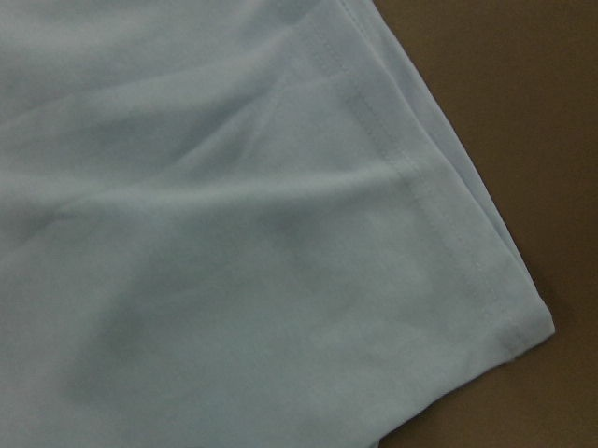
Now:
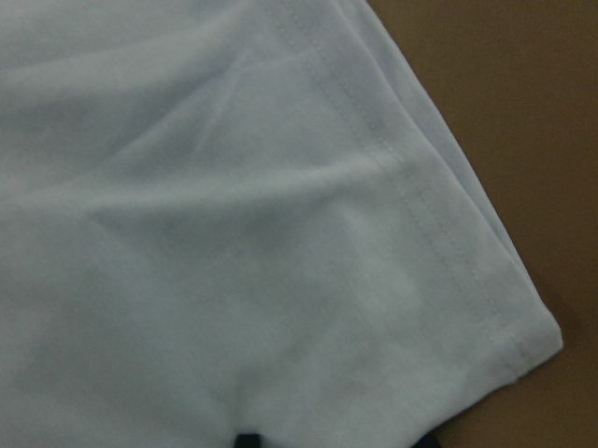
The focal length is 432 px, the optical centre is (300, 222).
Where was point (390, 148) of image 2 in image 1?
[406, 157]
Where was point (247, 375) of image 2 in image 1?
[281, 346]
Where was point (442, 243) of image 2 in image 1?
[450, 239]
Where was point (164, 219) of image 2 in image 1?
[215, 215]
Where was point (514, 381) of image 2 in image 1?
[511, 359]
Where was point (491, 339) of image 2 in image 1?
[492, 322]
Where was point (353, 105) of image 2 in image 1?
[375, 120]
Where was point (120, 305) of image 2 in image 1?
[178, 285]
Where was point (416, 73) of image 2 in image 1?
[430, 92]
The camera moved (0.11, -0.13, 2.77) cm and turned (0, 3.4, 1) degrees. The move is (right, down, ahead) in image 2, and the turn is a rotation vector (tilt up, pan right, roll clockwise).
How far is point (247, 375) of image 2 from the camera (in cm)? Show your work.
Match in image 1: (281, 346)
Lens distortion: small
Corrected for the turn = (281, 346) rotated by (0, -3.4, -1) degrees = (257, 347)
Shift in y = 347 - 375 = -28 px
Pixels from centre = 347 - 222 = 125 px
Depth = (focal length × move down - pixels from centre × move ahead) / shift = (432 × (-0.13) - 125 × 2.77) / (-28) = (-56.16 - 346.25) / (-28) = -402.41 / (-28) = 14.4 cm
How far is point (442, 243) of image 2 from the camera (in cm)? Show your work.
Match in image 1: (450, 239)
Lens distortion: small
Corrected for the turn = (450, 239) rotated by (0, -3.4, -1) degrees = (422, 236)
Shift in x = 422 - 442 = -20 px
Pixels from centre = 422 - 300 = 122 px
Depth = (focal length × move right - pixels from centre × move ahead) / shift = (432 × 0.11 - 122 × 2.77) / (-20) = (47.52 - 337.94) / (-20) = -290.42 / (-20) = 14.5 cm
